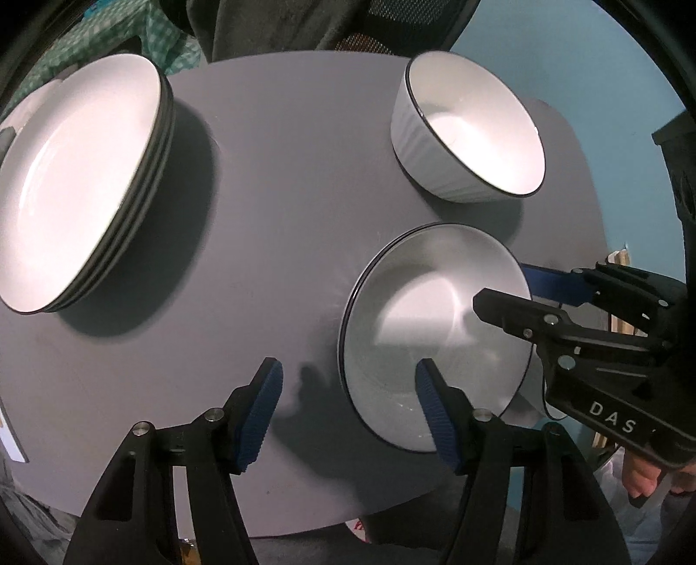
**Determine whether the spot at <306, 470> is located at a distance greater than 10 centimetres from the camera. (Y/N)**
Y.

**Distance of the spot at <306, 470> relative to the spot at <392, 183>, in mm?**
~195 millimetres.

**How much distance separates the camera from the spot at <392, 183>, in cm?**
~16 centimetres.

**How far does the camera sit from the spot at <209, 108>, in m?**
~0.13 metres.

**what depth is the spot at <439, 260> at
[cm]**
~14 centimetres.

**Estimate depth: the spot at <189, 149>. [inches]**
~5 inches.

